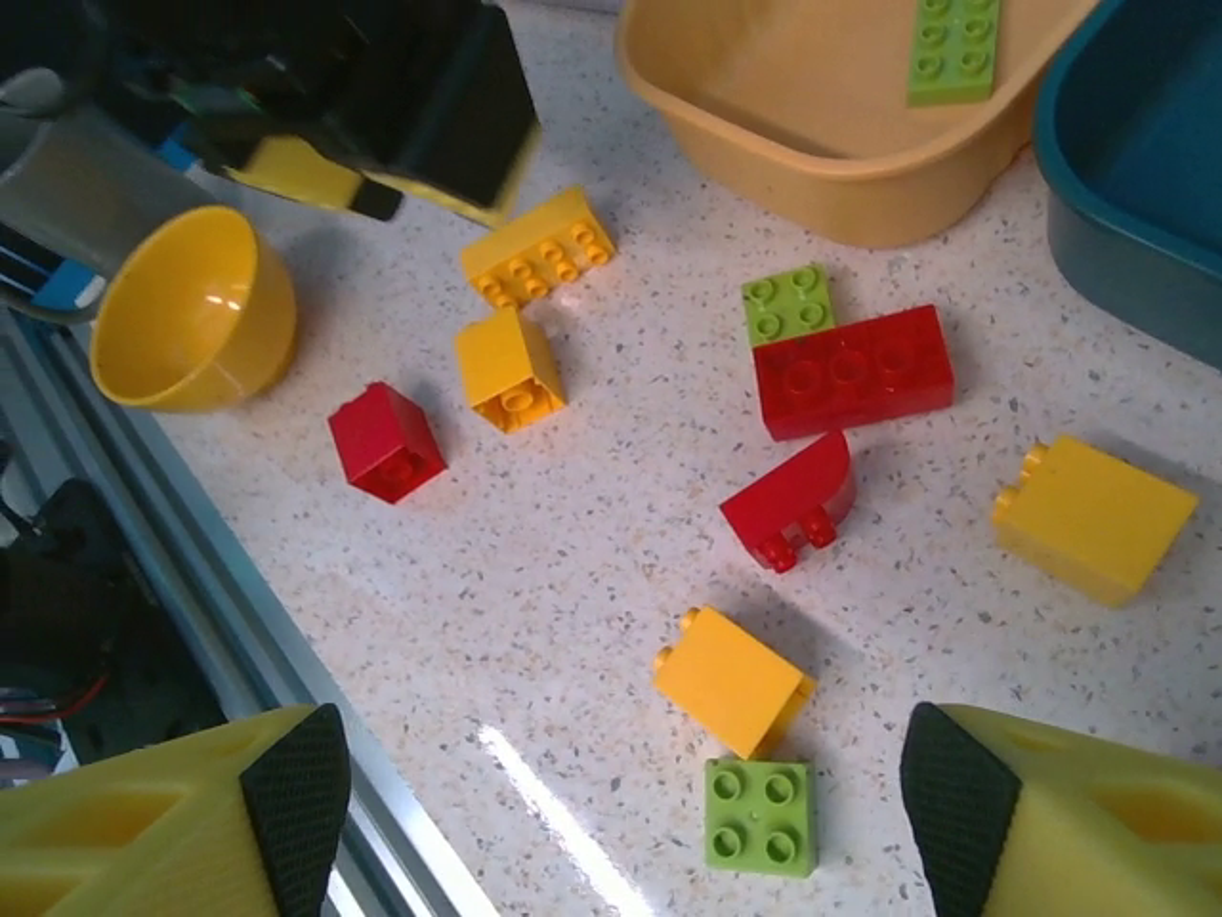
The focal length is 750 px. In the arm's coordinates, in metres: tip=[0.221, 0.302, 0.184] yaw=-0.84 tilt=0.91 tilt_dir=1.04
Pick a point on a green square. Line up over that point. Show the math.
Green square: pixel (760, 816)
Going straight down, the gripper lands at: (810, 764)
Error right in the image ≈ -0.016 m
Error up in the image ≈ -0.014 m
Image right, in the arm's axes = (cos(yaw), sin(yaw)) = (cos(-0.84), sin(-0.84)) = (0.667, -0.745)
Image up, in the arm's axes = (-sin(yaw), cos(yaw)) = (0.745, 0.667)
Move = error right × image right + error up × image up = -0.016 × (0.667, -0.745) + (-0.014) × (0.745, 0.667) = (-0.021, 0.003) m
Goal = tip + move = (0.221, 0.302) + (-0.021, 0.003) = (0.200, 0.305) m
Distance to move = √((-0.021)² + 0.003²) = 0.021 m
Lined up before the move (within 0.02 m)? 0.021 ≥ 0.02, so no
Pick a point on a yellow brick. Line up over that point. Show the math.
Yellow brick: pixel (736, 679)
Going straight down, the gripper lands at: (810, 764)
Error right in the image ≈ -0.017 m
Error up in the image ≈ 0.025 m
Image right, in the arm's axes = (cos(yaw), sin(yaw)) = (cos(-0.84), sin(-0.84)) = (0.667, -0.745)
Image up, in the arm's axes = (-sin(yaw), cos(yaw)) = (0.745, 0.667)
Move = error right × image right + error up × image up = -0.017 × (0.667, -0.745) + 0.025 × (0.745, 0.667) = (0.007, 0.029) m
Goal = tip + move = (0.221, 0.302) + (0.007, 0.029) = (0.228, 0.331) m
Distance to move = √(0.007² + 0.029²) = 0.030 m
Lined up before the move (within 0.02 m)? 0.030 ≥ 0.02, so no
